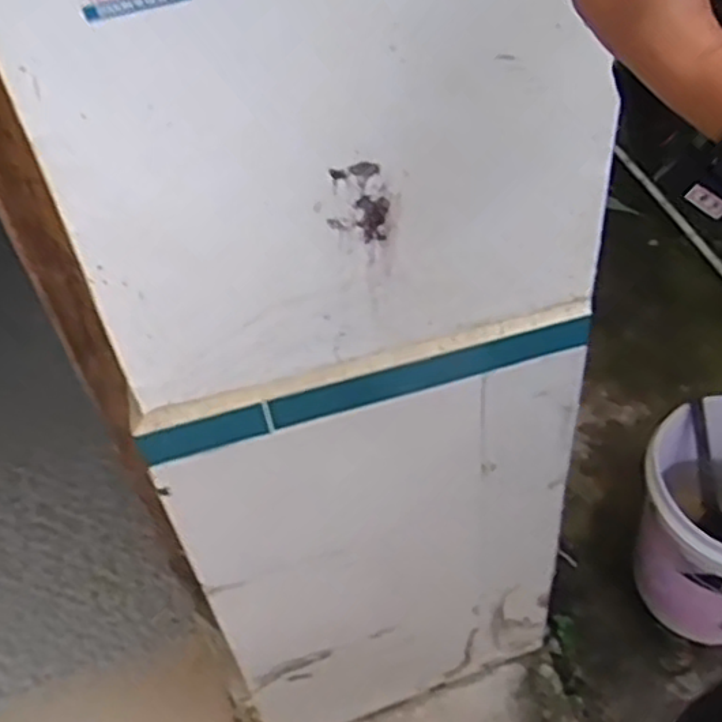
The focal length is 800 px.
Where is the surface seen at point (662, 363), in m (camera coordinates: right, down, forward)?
(0.789, 0.005, 2.028)

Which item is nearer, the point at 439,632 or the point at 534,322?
the point at 534,322

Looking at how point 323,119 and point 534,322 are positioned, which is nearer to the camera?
point 323,119

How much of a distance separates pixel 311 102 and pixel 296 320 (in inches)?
8.49

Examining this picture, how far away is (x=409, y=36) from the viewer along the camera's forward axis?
1.742 feet

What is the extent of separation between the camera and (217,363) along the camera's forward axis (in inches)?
28.30

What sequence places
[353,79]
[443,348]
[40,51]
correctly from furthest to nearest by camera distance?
1. [443,348]
2. [353,79]
3. [40,51]

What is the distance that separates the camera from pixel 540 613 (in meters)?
1.297

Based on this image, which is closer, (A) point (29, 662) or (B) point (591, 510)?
(A) point (29, 662)

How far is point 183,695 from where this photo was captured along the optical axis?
55.48 inches

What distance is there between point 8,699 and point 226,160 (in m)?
1.211

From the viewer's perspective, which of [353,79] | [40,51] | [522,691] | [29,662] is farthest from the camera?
[29,662]

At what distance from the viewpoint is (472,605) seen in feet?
4.011

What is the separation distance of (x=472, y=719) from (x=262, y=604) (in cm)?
51.4

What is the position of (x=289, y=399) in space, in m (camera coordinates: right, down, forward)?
(-0.064, 0.032, 0.782)

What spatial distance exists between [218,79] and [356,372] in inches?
12.74

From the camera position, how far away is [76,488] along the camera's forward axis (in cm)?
165.9

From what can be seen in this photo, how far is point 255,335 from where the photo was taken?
71.2 cm

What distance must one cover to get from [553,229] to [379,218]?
177 mm

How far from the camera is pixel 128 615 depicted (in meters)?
1.524

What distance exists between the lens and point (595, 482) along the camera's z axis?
1.829 meters

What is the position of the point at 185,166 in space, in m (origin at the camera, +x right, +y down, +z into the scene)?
(-0.123, -0.140, 0.575)

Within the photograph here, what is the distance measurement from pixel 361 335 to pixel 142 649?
3.119 feet
